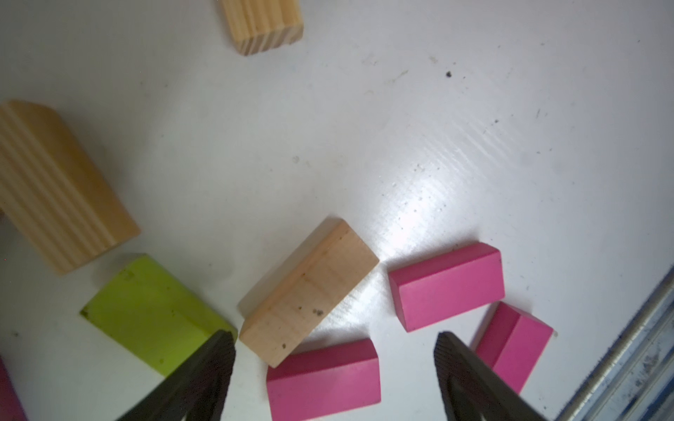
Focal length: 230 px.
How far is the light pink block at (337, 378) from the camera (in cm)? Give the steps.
Actual span ≈ 5.7 cm
Endpoints: (267, 393), (379, 370)
Span in pixels = sqrt((379 - 267)^2 + (393 - 370)^2) = 114 px
Distance from the camera = focal length * actual span / span in pixels = 230 * 5.7 / 114 = 11.5 cm
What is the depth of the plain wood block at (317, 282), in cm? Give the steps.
Actual span ≈ 7.3 cm
Endpoints: (252, 350), (361, 239)
Span in pixels = sqrt((361 - 252)^2 + (350 - 239)^2) = 156 px
Distance from the camera = focal length * actual span / span in pixels = 230 * 7.3 / 156 = 10.8 cm
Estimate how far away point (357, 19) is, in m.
0.107
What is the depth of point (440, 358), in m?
0.092
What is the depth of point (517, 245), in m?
0.140
